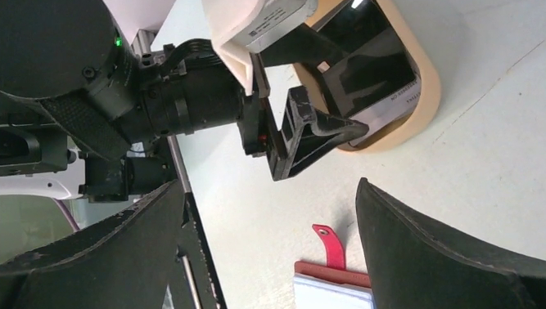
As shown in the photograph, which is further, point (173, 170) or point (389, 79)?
point (173, 170)

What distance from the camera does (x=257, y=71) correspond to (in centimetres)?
18.7

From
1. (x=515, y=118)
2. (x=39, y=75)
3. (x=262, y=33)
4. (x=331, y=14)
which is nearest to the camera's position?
(x=39, y=75)

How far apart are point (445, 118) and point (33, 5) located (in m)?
0.276

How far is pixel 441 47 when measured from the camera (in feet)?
0.934

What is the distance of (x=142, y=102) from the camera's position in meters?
0.205

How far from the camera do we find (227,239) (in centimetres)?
48.1

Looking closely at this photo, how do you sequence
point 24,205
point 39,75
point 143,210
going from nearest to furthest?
1. point 143,210
2. point 39,75
3. point 24,205

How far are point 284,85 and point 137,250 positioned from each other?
0.336 m

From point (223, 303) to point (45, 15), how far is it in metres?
0.434

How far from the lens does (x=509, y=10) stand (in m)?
0.251

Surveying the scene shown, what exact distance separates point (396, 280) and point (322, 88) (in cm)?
26.2

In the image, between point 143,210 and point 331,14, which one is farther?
point 331,14

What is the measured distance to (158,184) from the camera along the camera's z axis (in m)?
0.567

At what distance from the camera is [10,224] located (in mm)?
1600

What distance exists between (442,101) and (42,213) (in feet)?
6.080

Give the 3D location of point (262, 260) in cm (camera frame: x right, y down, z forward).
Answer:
(-1.3, 12.8, 43.0)

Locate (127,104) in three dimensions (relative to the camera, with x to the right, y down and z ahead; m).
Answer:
(-0.075, -0.026, 0.181)

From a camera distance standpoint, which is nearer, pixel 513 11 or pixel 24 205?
pixel 513 11

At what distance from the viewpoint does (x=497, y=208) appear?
0.255m

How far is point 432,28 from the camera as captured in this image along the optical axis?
29.1 centimetres

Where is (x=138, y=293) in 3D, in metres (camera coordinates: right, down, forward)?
(-0.037, 0.038, 0.098)
